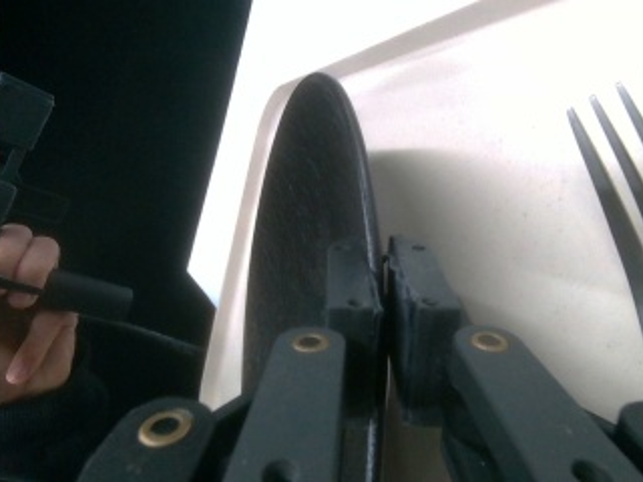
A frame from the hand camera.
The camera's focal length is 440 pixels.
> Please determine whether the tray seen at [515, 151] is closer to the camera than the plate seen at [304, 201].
yes
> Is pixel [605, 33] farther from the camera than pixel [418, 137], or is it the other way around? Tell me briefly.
Given pixel [605, 33] and pixel [418, 137], the farther one from the lens is pixel [418, 137].
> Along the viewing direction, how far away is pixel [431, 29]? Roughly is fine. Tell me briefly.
The range from the camera to pixel [431, 29] is 7 inches.
